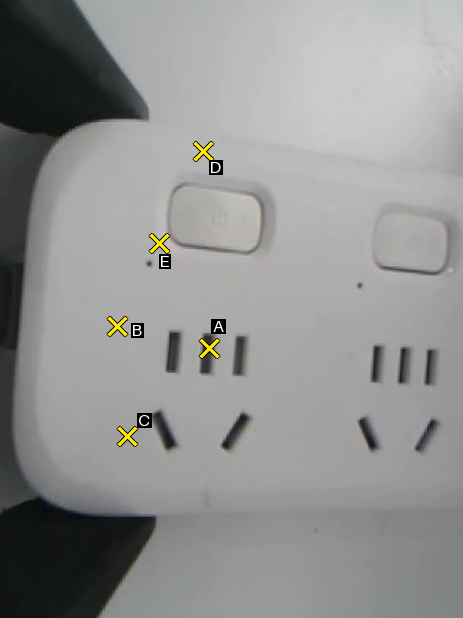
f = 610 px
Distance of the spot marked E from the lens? 9.7 cm
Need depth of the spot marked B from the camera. 9.5 cm
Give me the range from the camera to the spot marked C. 9.7 cm
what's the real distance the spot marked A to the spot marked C 1.9 cm
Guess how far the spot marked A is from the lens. 10.1 cm
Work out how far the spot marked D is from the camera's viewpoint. 9.9 cm
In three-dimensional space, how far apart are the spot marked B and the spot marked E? 1.5 cm
